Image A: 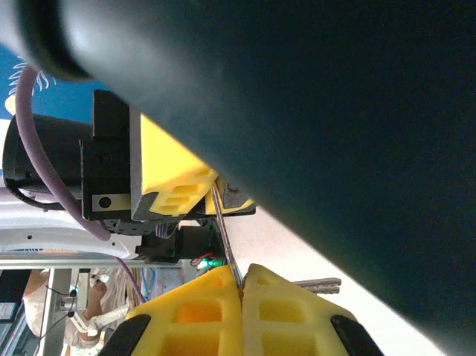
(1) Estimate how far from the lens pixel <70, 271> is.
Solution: Approx. 93.9 cm.
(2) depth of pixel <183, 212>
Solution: Approx. 13.4 cm.
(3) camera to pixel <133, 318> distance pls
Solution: Approx. 6.2 cm.
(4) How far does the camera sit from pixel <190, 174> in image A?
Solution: Approx. 9.8 cm.
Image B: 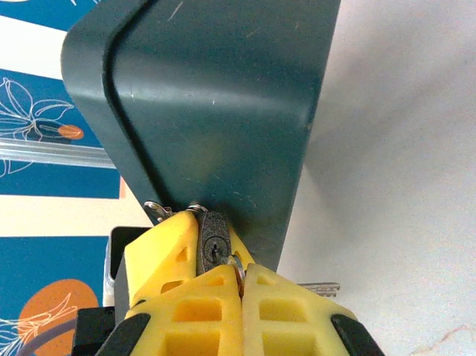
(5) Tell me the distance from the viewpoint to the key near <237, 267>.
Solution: Approx. 8.9 cm.
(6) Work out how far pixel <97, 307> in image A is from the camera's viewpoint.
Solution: Approx. 142.0 cm.
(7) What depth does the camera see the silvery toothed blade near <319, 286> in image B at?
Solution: Approx. 22.7 cm.
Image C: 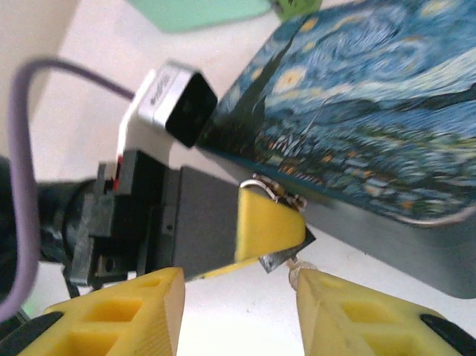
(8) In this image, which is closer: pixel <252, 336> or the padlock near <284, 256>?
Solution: The padlock near <284, 256>.
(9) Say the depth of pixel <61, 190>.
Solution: Approx. 17.5 cm.
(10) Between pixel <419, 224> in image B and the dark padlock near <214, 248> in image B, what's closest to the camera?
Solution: The dark padlock near <214, 248> in image B.
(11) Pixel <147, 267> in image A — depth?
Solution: Approx. 85.4 cm.
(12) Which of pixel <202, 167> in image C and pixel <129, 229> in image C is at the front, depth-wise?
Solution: Pixel <129, 229> in image C.
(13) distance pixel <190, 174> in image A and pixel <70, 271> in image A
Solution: Approx. 103.6 cm.
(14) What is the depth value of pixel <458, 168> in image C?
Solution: Approx. 9.2 cm.
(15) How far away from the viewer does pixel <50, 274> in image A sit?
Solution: Approx. 87.7 cm.
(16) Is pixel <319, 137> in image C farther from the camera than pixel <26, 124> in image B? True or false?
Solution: False.
